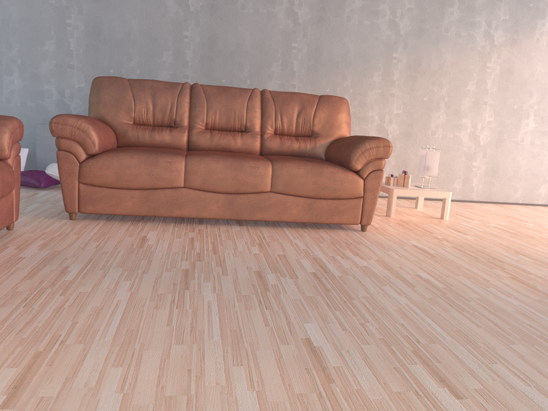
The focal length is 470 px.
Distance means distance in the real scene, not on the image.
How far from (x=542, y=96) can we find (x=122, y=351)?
210 inches

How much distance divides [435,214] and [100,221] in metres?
2.83

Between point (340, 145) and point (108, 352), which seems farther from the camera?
point (340, 145)

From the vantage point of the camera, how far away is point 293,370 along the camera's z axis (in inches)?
53.0

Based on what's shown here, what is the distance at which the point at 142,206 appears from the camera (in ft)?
9.86

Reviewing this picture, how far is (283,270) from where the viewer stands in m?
2.27

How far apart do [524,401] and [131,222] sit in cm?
242

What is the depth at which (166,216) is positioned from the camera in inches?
120

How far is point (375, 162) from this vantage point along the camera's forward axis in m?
3.19

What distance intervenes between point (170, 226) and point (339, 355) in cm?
182

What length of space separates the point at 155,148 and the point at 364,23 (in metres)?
2.63

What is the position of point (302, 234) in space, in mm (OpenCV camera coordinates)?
(185, 188, 3063)

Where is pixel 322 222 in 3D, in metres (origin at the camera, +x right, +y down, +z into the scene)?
(0.33, 0.11, 3.21)

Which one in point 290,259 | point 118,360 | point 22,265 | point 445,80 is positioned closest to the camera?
point 118,360

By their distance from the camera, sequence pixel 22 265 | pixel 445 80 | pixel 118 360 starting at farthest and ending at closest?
1. pixel 445 80
2. pixel 22 265
3. pixel 118 360

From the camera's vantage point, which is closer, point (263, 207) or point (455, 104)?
point (263, 207)

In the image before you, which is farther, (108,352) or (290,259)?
(290,259)

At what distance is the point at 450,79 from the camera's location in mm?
4982

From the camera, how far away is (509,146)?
5.22 m

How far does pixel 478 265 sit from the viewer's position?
264 centimetres

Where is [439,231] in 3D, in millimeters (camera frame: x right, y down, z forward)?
(1215, 194, 3482)

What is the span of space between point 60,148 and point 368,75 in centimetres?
315

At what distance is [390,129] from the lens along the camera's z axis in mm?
4979
